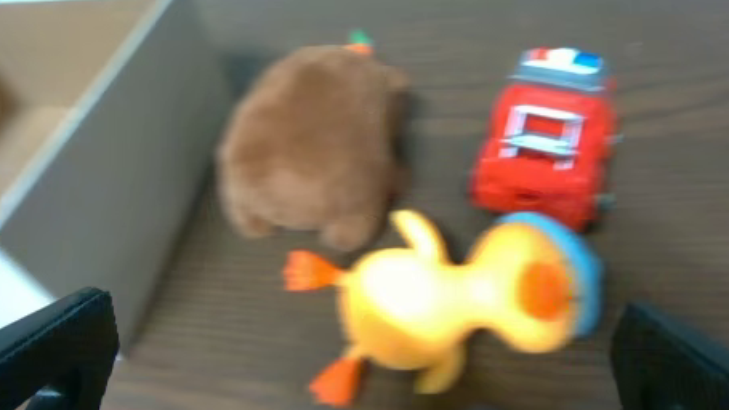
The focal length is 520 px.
Query: If this picture were rotated 90 degrees clockwise, which of the duck toy located at [418, 300] or the red toy car would be further left?
Result: the duck toy
Query: Suppose the picture is spun 180°: on which side of the brown furry toy located at [308, 164] does the duck toy located at [418, 300] land, left or right?
Result: left
Query: If crop_x is updated from the duck toy located at [418, 300]'s center x to the red toy car's center x, does the crop move toward the right or left?
Result: right
Query: Which direction would be a mistaken instruction for sliding from the brown furry toy located at [308, 164] over to the red toy car in this image, right or left?
Result: left
